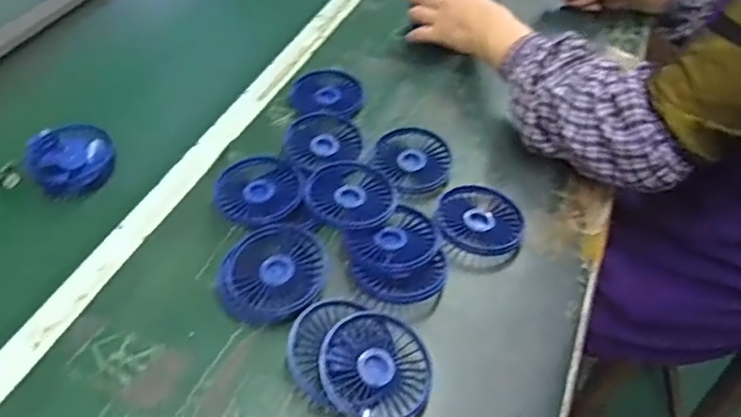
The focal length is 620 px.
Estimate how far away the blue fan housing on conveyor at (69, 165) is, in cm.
68.8
